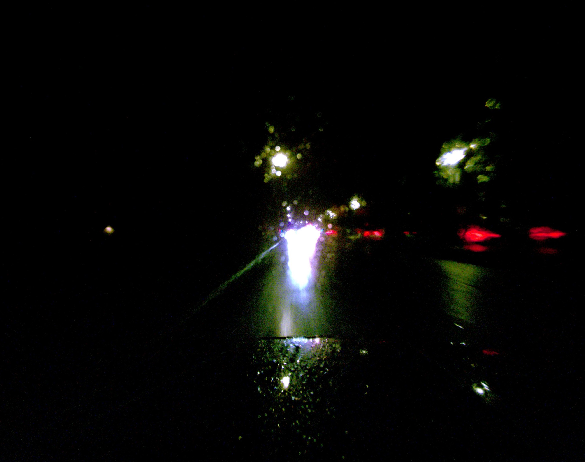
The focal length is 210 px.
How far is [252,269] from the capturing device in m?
9.62

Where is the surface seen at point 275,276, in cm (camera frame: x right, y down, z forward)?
(-67, 162, 780)

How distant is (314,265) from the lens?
9829 mm

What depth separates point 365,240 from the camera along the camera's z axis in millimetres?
23801

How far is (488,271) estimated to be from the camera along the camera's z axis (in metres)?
7.22

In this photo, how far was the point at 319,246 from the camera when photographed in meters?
21.0

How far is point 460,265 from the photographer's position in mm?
8428

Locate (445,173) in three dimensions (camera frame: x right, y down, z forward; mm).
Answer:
(28924, -11417, 39058)

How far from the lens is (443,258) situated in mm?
9607

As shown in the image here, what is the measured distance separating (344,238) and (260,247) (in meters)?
15.3

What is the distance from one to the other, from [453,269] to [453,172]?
3907 cm

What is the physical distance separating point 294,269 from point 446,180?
4306cm

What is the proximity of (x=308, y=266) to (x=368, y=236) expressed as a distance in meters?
27.6

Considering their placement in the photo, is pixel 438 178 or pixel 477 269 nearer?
pixel 477 269

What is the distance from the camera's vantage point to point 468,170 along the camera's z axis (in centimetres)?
3406

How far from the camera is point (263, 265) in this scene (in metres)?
10.4

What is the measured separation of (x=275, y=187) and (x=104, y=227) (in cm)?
2929

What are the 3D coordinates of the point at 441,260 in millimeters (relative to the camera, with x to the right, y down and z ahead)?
(6885, 1281, 9557)

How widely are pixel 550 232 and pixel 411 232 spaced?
93.0 feet
